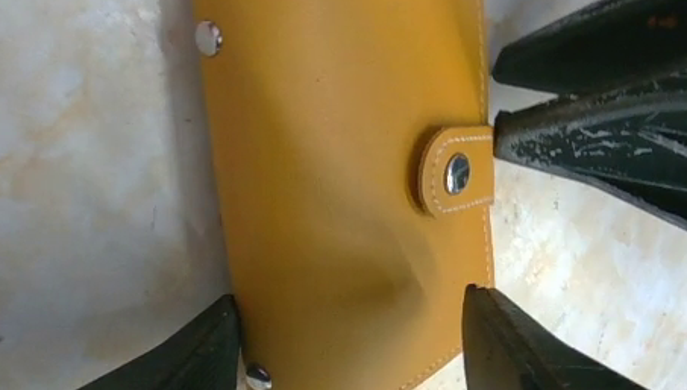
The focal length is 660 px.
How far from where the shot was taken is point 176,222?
0.140m

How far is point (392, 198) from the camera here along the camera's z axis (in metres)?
0.144

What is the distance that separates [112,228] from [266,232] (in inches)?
1.20

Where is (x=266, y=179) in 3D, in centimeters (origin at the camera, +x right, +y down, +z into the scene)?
(-1.5, -0.3, 13.1)

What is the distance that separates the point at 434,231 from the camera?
15.5 centimetres

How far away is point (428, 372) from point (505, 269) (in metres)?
0.065

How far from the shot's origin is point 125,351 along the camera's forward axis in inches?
5.47

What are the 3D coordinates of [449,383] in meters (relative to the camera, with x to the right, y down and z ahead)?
(0.035, 0.062, 0.211)

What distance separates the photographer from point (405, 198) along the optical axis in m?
0.147

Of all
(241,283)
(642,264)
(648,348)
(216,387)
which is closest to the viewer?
(216,387)

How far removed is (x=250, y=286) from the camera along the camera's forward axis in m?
0.139

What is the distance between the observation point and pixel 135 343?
0.140 m

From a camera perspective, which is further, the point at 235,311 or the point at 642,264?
the point at 642,264

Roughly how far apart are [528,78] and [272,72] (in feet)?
0.290

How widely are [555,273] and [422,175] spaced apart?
11.3 centimetres

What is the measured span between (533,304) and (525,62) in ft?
0.302

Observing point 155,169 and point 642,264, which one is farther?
point 642,264

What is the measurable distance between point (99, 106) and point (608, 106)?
11.1cm

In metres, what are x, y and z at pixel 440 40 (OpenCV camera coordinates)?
(0.022, -0.034, 0.146)

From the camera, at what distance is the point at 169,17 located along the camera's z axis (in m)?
0.130

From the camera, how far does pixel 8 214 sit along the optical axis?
0.120 m

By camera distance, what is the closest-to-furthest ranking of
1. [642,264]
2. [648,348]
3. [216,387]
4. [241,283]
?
[216,387]
[241,283]
[642,264]
[648,348]
